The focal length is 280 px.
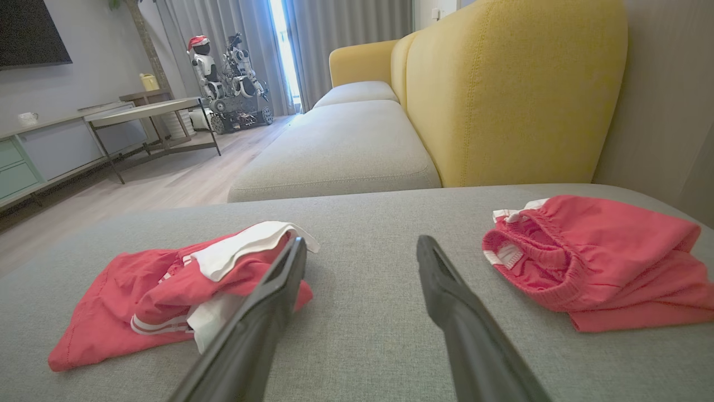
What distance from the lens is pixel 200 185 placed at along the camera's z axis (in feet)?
5.726

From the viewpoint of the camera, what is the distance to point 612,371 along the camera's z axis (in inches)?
7.42

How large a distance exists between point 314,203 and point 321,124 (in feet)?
2.321

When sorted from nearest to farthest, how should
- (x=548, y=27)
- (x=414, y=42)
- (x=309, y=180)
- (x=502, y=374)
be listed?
(x=502, y=374), (x=548, y=27), (x=309, y=180), (x=414, y=42)

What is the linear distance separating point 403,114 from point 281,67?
2.978m

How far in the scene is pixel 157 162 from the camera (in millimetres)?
2380

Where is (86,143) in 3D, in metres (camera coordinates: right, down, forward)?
(-2.106, -0.621, 2.044)

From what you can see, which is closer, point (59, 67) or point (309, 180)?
point (309, 180)

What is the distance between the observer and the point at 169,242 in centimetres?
41.1

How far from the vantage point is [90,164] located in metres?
2.066

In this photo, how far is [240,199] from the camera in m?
0.704

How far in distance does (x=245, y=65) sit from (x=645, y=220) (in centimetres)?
372.4

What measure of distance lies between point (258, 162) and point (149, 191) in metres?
1.473

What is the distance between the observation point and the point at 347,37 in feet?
10.762

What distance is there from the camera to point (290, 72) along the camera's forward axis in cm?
352.8

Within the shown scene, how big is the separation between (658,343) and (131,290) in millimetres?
496

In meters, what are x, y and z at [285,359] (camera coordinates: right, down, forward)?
(-0.060, 0.114, 0.229)

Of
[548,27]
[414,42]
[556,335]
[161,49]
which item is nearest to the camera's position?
[556,335]

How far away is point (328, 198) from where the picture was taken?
0.504 m

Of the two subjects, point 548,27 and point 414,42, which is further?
point 414,42

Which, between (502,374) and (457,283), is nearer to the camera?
(502,374)

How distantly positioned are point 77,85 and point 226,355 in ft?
11.513

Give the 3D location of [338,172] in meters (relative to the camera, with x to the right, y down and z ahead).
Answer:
(-0.047, -0.127, 0.686)
